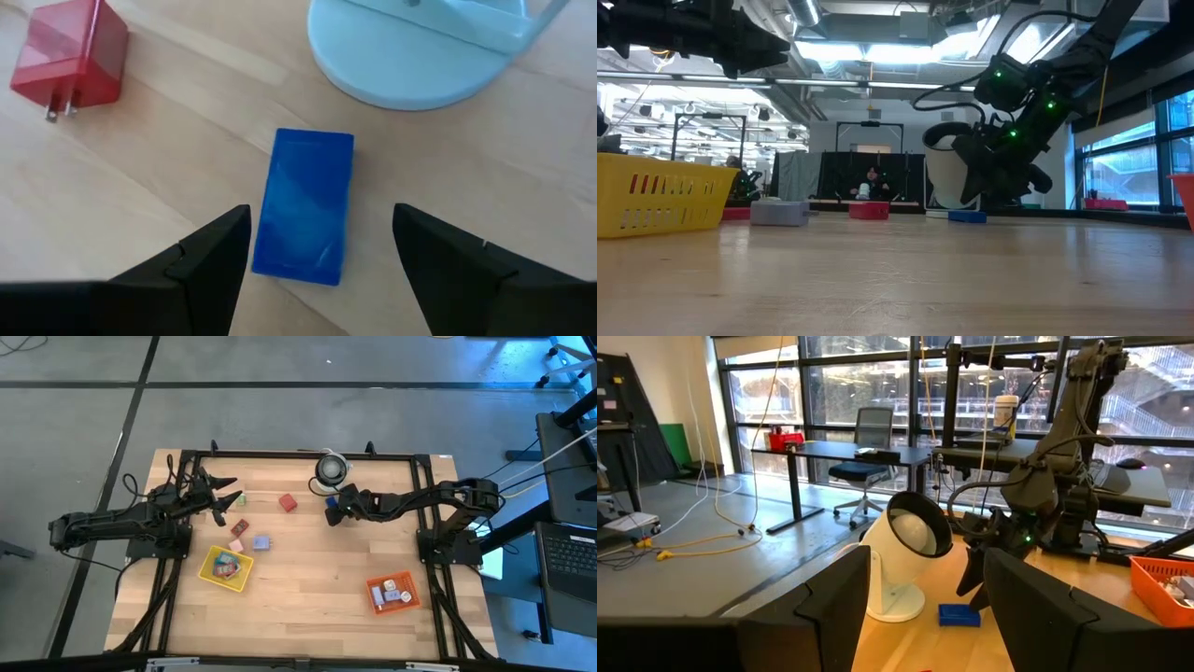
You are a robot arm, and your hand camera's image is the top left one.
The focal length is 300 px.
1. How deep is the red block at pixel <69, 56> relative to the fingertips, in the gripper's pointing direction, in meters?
0.072m
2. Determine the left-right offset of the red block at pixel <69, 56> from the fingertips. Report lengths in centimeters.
left: 13.1cm
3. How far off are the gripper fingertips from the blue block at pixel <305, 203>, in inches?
0.5in
